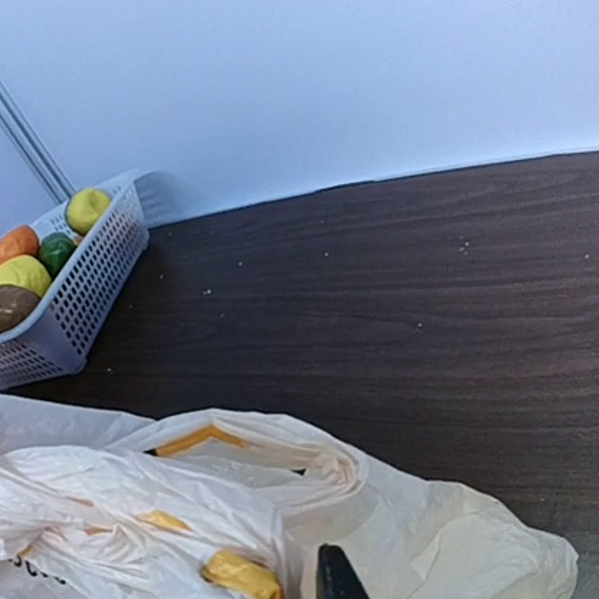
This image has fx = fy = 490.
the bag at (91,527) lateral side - left
